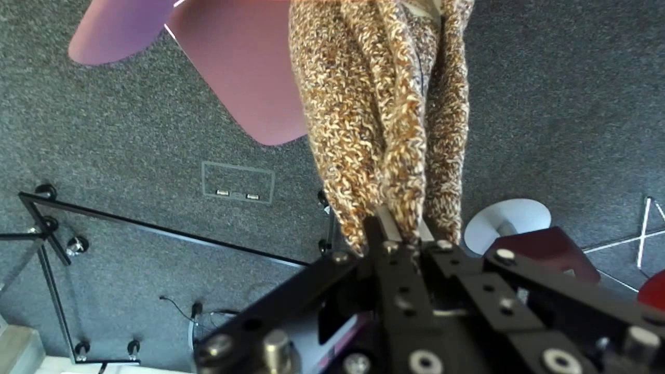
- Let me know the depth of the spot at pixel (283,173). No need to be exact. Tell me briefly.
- About 1.7 metres from the camera.
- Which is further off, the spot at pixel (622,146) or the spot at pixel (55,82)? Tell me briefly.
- The spot at pixel (622,146).
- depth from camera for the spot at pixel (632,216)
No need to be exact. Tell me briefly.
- Depth: 1.9 metres.
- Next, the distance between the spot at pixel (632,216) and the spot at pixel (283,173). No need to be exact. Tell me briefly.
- Just about 1.9 metres.
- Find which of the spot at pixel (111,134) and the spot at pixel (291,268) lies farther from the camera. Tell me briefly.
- The spot at pixel (291,268) is the more distant one.
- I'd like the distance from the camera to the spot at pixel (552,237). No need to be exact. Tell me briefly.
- 1.6 metres.
